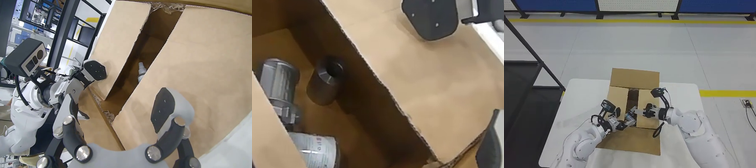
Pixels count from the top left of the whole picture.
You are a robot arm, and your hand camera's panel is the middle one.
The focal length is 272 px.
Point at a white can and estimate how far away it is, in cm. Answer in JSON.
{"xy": [317, 153], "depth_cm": 25.2}
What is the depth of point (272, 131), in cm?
14.3
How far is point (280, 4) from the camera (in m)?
0.312
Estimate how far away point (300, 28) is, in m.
0.362
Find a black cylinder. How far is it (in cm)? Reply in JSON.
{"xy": [325, 80], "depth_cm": 28.6}
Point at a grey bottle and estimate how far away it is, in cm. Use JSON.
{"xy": [279, 82], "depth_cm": 27.2}
